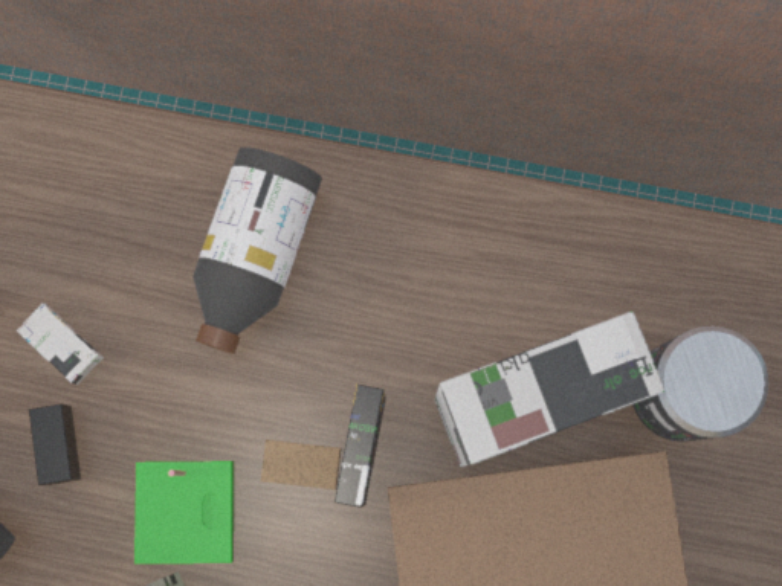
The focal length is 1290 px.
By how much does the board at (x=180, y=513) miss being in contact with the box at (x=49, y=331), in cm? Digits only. 7.5
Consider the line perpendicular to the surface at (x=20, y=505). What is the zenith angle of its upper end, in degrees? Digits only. 0
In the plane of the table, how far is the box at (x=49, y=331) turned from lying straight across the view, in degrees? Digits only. 43
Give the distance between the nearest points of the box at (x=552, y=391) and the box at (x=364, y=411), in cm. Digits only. 3.6
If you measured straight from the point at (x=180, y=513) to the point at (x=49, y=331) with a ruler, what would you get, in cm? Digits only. 16.6
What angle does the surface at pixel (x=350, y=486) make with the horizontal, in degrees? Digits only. 0
